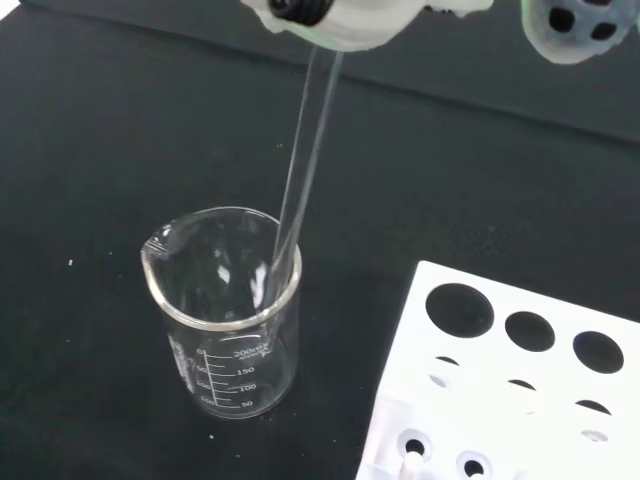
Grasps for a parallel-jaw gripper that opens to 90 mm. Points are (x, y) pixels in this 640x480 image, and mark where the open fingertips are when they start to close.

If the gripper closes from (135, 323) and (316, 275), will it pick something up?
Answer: Yes

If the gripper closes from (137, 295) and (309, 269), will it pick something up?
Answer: Yes

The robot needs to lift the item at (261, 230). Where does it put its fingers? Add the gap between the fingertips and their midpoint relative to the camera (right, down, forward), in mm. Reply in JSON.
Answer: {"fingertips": [[130, 315], [320, 284]], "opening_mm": 90, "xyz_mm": [-45, 28, 291]}

